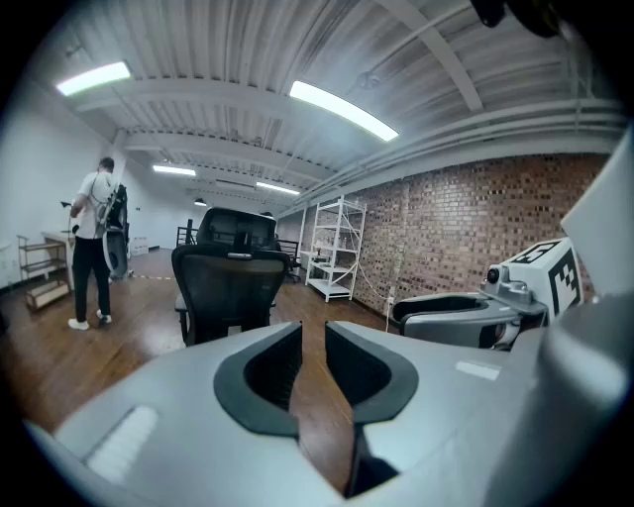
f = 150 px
### Does the surface at <371, 304> lie beyond 20 ft of the camera?
no

### Which has the larger depth value, the surface at <414, 223> or the surface at <241, 159>?
surface at <241, 159>

### Determine the distance from the surface at <371, 304> to the surface at <310, 371>. In feet, please. Leave out the unit.
5.9

### Nearer to camera: the surface at <310, 371>, or the surface at <327, 157>?
surface at <310, 371>

